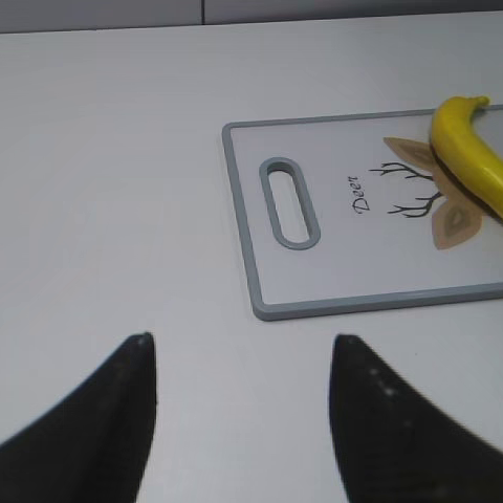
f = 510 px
Tell me the sideways offset of the banana relative to the end effector. I need it in centimetres. Tell me briefly.
Answer: Around 19.9 centimeters to the right.
The banana: how far in front of the fingers, along the direction the hand points? I need it in centimetres. Tell me briefly.
Answer: 34.3 centimeters or so.
